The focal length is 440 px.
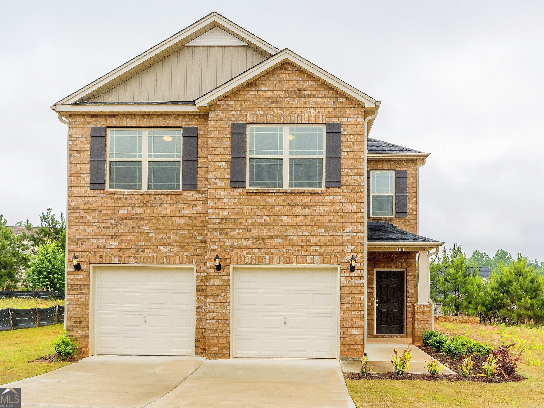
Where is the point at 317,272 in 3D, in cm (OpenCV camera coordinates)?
(110, 166, 1050)

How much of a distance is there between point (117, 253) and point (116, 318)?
161 centimetres

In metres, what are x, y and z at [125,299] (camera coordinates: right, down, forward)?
(-3.67, 2.38, 10.87)

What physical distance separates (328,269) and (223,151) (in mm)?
3810

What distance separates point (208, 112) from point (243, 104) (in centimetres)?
97

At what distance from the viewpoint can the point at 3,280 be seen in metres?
25.0

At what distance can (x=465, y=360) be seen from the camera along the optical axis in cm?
935

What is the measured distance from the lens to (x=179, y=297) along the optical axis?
1086 cm

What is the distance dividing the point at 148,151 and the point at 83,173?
1.70 metres

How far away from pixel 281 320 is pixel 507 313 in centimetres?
1321

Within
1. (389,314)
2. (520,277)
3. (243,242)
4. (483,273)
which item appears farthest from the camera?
(483,273)

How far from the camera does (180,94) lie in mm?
11396

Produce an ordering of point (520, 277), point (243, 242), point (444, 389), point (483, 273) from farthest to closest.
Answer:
point (483, 273) → point (520, 277) → point (243, 242) → point (444, 389)

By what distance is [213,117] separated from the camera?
10.5 m

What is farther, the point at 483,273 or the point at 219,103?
the point at 483,273

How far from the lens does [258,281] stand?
34.5 ft

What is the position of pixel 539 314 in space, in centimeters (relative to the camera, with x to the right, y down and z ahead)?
(1129, 468, 1856)

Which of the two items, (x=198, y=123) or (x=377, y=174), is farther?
(x=377, y=174)

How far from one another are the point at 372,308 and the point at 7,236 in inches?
896

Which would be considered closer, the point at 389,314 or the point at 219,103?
the point at 219,103

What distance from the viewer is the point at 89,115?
36.3 feet

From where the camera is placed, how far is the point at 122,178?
36.0 feet

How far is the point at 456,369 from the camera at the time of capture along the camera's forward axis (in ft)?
31.9
